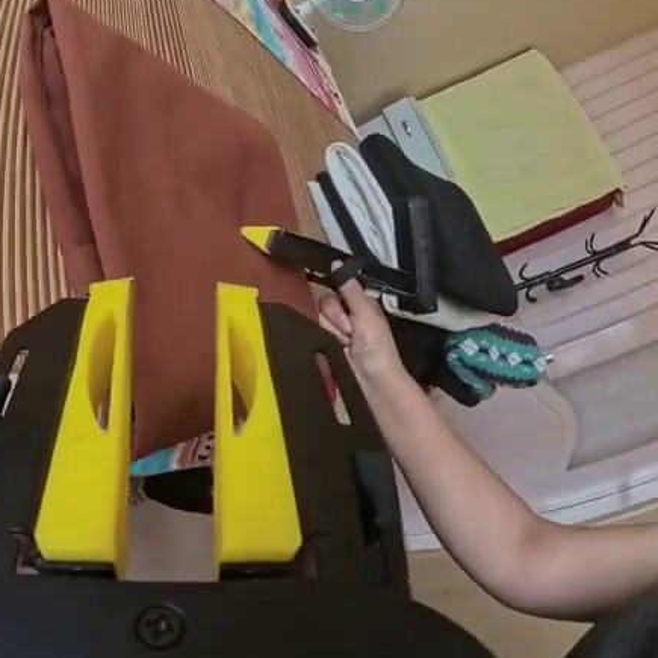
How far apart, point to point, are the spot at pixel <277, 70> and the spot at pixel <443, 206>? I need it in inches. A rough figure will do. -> My estimate is 21 inches.
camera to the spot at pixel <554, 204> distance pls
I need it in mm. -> Approximately 2031 millimeters.
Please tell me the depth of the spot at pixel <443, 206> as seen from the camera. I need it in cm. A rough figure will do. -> 77 centimeters or so.
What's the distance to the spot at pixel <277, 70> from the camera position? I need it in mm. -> Roughly 916 millimeters.
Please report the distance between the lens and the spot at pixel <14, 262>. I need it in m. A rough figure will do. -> Its depth is about 0.21 meters.
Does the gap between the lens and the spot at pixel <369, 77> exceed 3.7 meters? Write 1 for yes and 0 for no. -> 0
